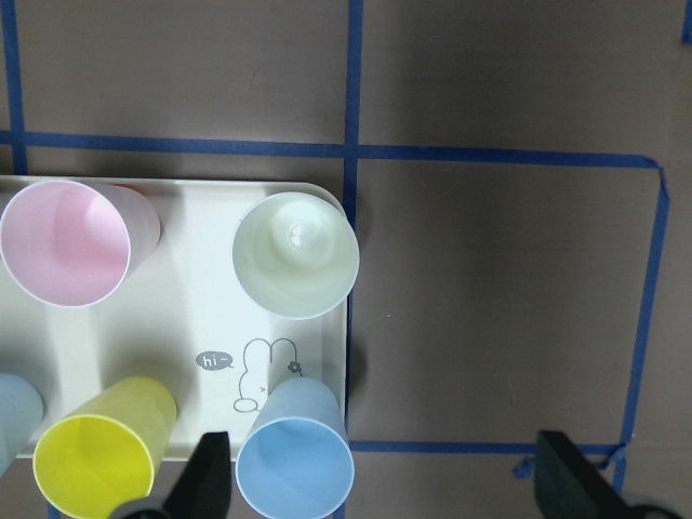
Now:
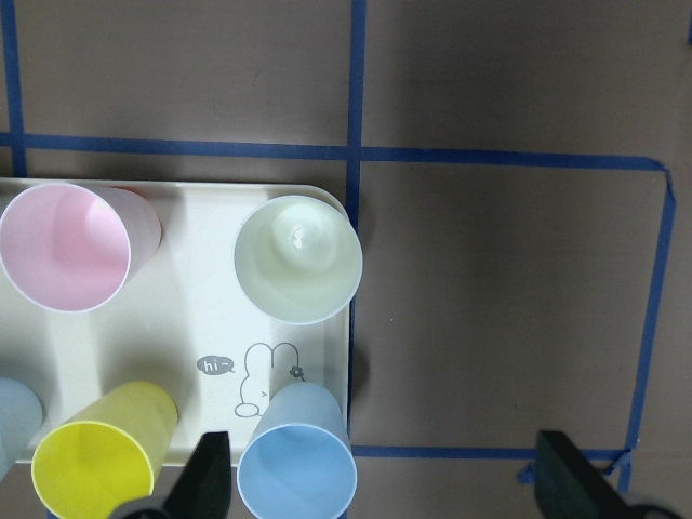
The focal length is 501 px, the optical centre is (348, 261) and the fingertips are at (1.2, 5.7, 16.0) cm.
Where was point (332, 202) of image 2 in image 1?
[329, 199]
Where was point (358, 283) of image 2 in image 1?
[355, 278]
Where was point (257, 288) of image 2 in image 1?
[256, 284]
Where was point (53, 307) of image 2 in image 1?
[53, 302]
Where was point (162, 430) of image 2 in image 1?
[162, 425]
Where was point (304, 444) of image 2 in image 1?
[302, 438]
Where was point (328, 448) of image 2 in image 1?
[325, 442]
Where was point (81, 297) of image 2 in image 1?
[81, 293]
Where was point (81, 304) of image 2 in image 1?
[81, 299]
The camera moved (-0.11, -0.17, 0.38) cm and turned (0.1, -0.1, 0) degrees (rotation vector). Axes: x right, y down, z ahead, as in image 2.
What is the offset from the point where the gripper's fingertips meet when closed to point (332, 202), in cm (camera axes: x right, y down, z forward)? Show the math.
Match in image 1: (329, 199)
Lens distortion: small
With the camera's turn undone = (329, 199) rotated by (-0.1, 0.1, 0) degrees = (330, 200)
Shift in x = 330 - 332 = -2 px, too small to triangulate
Estimated depth ≈ 36.0 cm
Right of the camera = (x - centre x) · depth / focal length = (332 - 348) · 36.0 / 501 = -1.1 cm
Down from the camera = (y - centre y) · depth / focal length = (202 - 261) · 36.0 / 501 = -4.2 cm
From the fingertips = (right, down, depth) - fingertips = (-1.1, -4.2, 36.0) - (1.2, 5.7, 16.0) = (-2.3, -9.9, 20.0) cm
Between the fingers? no
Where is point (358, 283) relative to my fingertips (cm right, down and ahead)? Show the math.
Match in image 1: (355, 278)
Lens distortion: small
With the camera's turn undone = (355, 278) rotated by (-0.1, 0.1, 0) degrees = (356, 279)
Shift in y = 279 - 283 = -4 px, too small to triangulate
Estimated depth ≈ 29.7 cm
Right of the camera = (x - centre x) · depth / focal length = (358 - 348) · 29.7 / 501 = 0.6 cm
Down from the camera = (y - centre y) · depth / focal length = (283 - 261) · 29.7 / 501 = 1.3 cm
From the fingertips = (right, down, depth) - fingertips = (0.6, 1.3, 29.7) - (1.2, 5.7, 16.0) = (-0.6, -4.4, 13.7) cm
Between the fingers? no
